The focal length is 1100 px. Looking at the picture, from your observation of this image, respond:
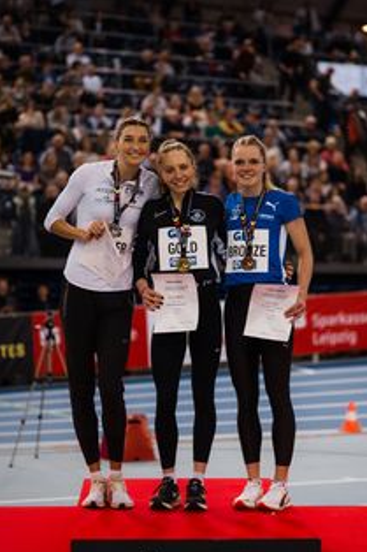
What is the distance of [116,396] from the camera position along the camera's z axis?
515 centimetres

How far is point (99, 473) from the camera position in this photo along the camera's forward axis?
17.2ft

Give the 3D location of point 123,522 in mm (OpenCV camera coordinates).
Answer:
(-251, 1035, 4701)

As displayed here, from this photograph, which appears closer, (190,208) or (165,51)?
(190,208)

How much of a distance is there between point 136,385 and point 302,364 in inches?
115

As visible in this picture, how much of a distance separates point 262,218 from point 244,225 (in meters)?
0.09

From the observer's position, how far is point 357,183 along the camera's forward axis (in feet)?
70.0

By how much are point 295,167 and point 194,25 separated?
25.8 feet

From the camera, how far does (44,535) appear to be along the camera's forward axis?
4802mm

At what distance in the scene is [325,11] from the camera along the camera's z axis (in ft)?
99.3

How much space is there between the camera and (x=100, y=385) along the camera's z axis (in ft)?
17.0

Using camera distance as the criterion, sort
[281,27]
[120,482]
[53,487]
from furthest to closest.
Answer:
[281,27] → [53,487] → [120,482]

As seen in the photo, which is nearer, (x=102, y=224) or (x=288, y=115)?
(x=102, y=224)

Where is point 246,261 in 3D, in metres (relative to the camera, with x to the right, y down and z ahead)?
(0.30, -0.07, 5.17)

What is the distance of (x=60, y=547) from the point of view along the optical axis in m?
4.59

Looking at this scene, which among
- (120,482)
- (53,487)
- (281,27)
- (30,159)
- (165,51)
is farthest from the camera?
(281,27)

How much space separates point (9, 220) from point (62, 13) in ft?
26.9

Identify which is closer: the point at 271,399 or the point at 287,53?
the point at 271,399

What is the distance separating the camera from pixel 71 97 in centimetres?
2062

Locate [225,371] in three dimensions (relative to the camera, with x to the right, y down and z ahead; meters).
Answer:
(0.68, 1.55, 17.98)

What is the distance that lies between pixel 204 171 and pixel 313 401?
5.55 m

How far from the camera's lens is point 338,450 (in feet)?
34.8

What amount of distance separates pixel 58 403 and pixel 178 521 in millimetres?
10438
